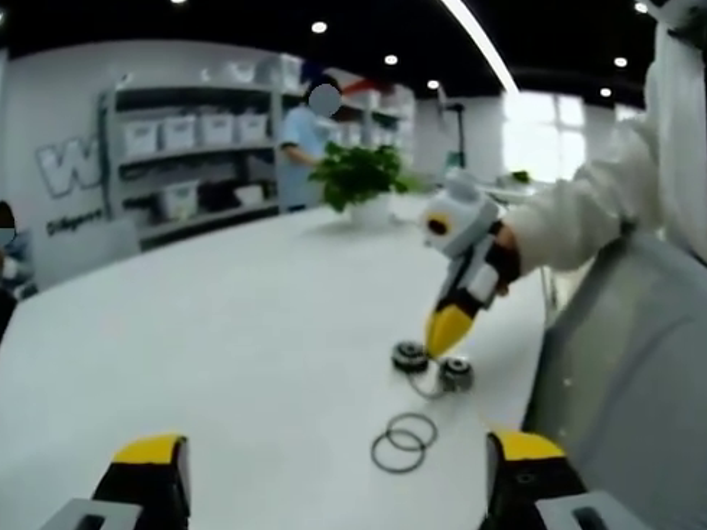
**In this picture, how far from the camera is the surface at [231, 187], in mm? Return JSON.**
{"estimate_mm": 2810}

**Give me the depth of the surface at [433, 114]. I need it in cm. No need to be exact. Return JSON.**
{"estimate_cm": 499}

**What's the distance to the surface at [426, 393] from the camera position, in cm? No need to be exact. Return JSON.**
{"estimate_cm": 28}

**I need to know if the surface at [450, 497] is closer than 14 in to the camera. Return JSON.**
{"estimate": true}

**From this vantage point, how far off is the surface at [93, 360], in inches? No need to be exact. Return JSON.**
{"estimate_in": 12}

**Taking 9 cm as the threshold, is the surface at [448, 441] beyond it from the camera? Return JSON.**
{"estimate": true}

